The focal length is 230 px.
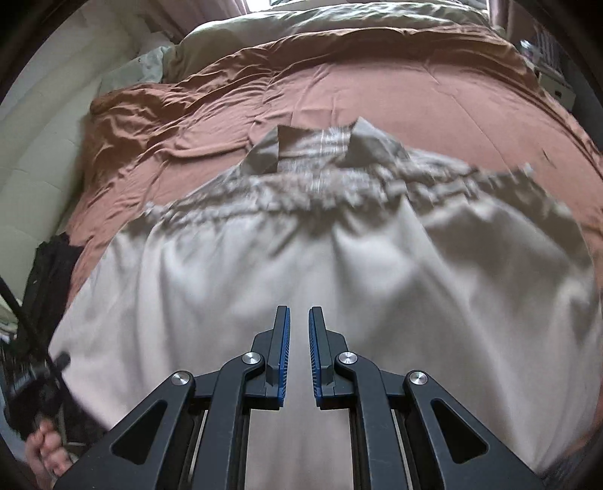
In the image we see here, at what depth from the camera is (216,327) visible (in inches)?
8.20

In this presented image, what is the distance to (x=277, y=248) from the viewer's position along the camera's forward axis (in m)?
0.24

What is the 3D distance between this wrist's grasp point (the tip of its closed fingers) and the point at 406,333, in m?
0.10

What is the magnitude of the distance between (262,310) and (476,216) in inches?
9.53

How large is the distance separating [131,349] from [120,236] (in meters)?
0.20

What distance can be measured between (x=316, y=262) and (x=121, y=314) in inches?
10.11

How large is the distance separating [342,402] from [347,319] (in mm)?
121

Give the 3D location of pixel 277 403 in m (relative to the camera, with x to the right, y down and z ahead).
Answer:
(-0.009, 0.053, 0.073)

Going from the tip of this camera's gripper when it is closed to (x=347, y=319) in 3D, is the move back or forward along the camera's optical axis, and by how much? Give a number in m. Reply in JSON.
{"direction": "forward", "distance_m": 0.062}

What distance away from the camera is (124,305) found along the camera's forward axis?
9.47 inches

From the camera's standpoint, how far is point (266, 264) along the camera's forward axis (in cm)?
23.4

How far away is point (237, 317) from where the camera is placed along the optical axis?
210 millimetres

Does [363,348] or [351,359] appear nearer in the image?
[351,359]

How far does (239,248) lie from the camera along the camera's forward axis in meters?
0.25

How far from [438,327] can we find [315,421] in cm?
12.7

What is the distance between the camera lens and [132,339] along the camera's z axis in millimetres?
213

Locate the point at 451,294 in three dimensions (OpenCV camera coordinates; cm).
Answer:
(13.5, 3.5, 17.9)

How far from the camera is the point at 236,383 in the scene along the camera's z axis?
2.81 inches

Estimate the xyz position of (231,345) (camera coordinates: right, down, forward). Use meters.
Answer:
(-0.062, 0.082, 0.196)

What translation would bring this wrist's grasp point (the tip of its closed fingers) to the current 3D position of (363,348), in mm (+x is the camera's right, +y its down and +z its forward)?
(49, 39, 48)

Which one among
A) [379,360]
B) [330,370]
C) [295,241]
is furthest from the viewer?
[295,241]

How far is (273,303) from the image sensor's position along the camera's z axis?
8.32 inches

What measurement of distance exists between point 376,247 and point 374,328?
77mm

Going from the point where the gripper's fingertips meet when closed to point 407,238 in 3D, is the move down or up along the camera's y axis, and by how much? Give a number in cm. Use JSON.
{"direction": "up", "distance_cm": 5.3}

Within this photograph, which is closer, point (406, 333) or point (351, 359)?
point (351, 359)

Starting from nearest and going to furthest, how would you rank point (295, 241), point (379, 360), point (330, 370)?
point (330, 370) < point (379, 360) < point (295, 241)

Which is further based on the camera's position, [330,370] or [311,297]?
[311,297]
